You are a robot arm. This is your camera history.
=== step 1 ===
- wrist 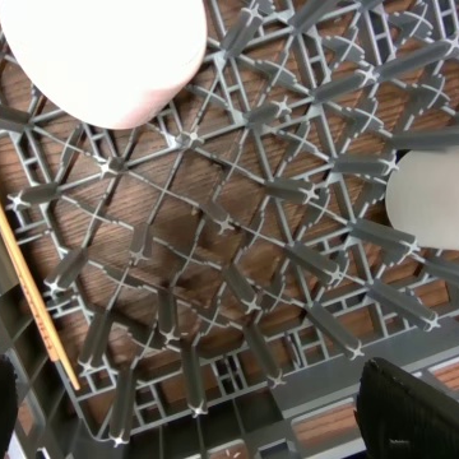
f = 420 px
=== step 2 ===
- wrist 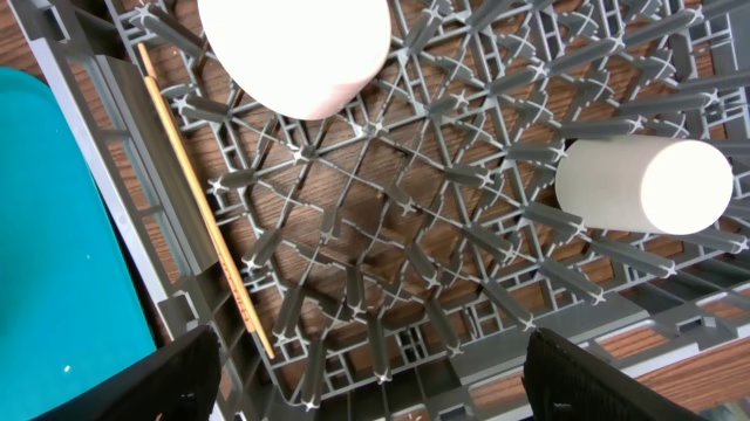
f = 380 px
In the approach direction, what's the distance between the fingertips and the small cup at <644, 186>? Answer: about 13.9 cm
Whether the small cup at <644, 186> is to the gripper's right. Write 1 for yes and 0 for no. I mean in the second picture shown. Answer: 1
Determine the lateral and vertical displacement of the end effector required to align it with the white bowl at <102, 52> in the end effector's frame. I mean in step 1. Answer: 4.1 cm left and 6.5 cm up
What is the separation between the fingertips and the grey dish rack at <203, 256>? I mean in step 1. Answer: about 23.8 cm
